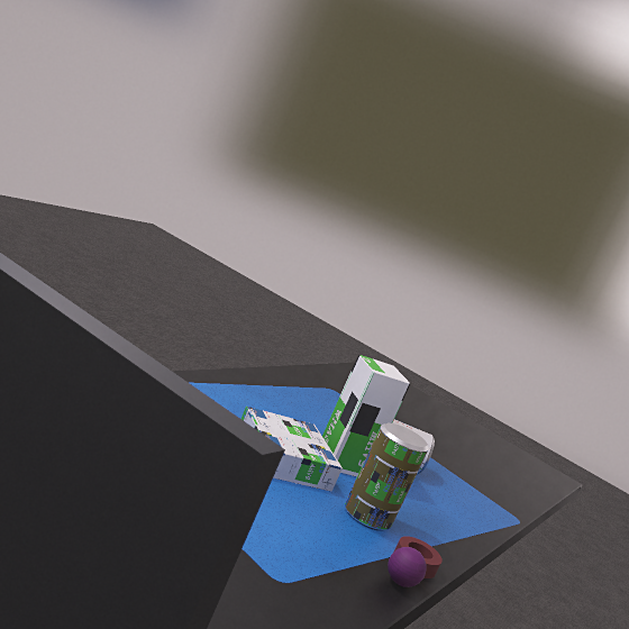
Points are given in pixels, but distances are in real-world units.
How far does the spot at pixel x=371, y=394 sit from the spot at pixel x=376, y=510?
173 mm.

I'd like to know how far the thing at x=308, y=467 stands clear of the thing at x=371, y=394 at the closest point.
20 mm.

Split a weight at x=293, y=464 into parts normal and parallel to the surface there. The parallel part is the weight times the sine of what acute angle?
90 deg.

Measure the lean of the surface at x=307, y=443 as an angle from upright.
90 deg.

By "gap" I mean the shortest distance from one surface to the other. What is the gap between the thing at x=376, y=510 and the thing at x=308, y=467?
26 mm.

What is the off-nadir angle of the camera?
78 deg.

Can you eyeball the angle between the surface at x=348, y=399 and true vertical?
0 deg.

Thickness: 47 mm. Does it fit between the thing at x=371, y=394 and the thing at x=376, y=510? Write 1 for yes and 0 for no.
1

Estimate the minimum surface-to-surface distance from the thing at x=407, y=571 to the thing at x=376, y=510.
82 mm.

